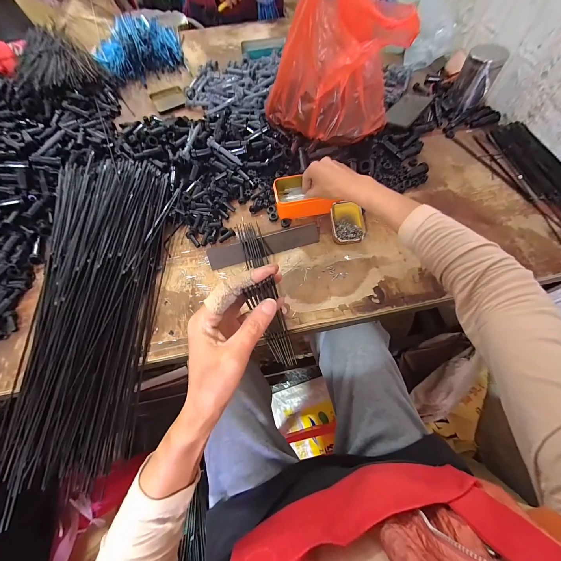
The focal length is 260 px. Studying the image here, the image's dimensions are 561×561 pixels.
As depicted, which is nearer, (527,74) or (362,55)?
(362,55)

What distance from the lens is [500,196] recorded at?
0.511 metres

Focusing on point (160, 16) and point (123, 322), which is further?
point (160, 16)

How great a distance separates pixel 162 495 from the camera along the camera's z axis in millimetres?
245

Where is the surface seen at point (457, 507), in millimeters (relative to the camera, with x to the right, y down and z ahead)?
(138, 177, 197)

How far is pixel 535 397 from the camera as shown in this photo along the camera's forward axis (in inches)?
8.87

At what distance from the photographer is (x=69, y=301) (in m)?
0.429

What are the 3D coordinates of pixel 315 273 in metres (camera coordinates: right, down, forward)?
(0.067, -0.012, 0.486)

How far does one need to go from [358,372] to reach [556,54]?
2.315 ft

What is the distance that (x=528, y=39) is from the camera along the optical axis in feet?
1.707

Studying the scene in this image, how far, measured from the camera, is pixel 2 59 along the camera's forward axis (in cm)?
77.4

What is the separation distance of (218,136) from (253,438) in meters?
0.637

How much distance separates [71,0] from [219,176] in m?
1.873

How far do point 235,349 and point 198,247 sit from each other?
35.1 centimetres

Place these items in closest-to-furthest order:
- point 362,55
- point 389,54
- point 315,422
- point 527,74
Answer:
1. point 362,55
2. point 527,74
3. point 389,54
4. point 315,422

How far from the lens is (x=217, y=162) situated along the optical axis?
580 mm

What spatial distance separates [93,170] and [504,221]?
32.77 inches

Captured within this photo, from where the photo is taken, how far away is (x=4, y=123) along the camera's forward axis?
25.84 inches

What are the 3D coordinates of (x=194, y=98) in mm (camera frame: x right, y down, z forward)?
(-237, -505, 715)

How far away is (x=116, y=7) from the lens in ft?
5.033

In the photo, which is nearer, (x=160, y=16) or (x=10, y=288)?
(x=10, y=288)

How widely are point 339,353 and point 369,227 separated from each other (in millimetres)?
257

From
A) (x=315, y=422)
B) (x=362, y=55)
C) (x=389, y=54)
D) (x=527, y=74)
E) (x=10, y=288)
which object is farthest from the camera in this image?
(x=315, y=422)
